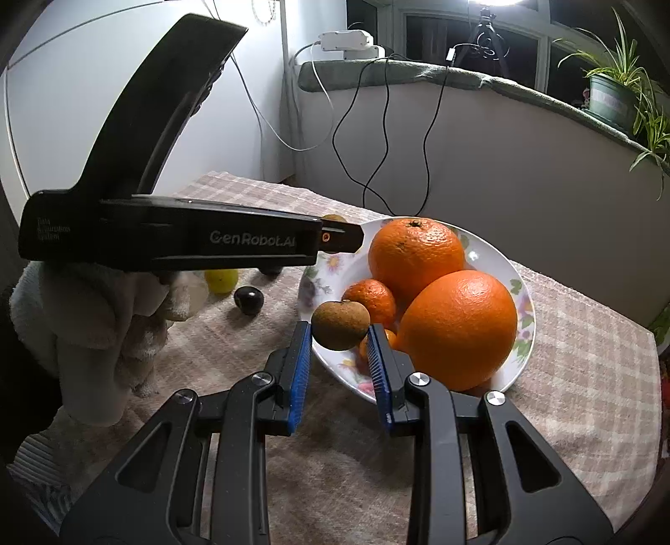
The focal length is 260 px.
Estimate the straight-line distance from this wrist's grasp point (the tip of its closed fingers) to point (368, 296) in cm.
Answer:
4.0

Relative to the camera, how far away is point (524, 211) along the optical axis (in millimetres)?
431

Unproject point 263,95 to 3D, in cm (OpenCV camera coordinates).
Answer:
(-17.7, -40.9, 51.0)

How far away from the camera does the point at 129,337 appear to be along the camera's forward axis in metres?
0.089

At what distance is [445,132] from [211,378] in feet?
1.765

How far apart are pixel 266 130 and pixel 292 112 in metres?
0.091

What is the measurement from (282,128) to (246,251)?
655mm

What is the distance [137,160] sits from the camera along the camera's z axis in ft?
0.202

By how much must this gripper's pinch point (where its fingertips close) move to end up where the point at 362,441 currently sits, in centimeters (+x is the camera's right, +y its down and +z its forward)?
(1.4, 7.1, 0.1)

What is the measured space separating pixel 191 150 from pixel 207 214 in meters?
0.490

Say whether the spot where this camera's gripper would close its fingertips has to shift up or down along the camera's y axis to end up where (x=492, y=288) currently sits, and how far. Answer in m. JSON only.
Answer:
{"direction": "up", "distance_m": 0.024}

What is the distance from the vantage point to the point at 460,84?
35.2 cm

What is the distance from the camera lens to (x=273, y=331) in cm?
19.5

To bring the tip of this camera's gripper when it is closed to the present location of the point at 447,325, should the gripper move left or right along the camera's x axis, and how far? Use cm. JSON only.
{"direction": "right", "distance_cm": 5.1}

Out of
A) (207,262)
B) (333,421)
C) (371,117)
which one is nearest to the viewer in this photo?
(207,262)

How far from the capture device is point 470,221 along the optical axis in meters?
0.523

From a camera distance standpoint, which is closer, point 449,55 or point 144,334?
point 144,334

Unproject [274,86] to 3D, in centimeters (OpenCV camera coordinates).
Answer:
(-15.6, -44.6, 52.2)

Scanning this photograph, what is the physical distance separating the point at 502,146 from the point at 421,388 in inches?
19.96

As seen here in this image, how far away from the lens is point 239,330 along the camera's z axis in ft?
0.641

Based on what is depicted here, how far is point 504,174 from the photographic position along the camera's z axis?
1.366ft

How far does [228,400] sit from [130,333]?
0.069 metres

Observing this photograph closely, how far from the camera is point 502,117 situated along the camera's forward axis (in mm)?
351

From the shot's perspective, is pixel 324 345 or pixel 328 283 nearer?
pixel 324 345

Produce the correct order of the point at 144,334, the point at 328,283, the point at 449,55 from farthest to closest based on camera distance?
the point at 449,55
the point at 328,283
the point at 144,334

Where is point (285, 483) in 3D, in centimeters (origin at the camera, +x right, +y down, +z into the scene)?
(-2.9, 12.5, 10.6)

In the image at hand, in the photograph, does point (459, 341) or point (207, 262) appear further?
point (459, 341)
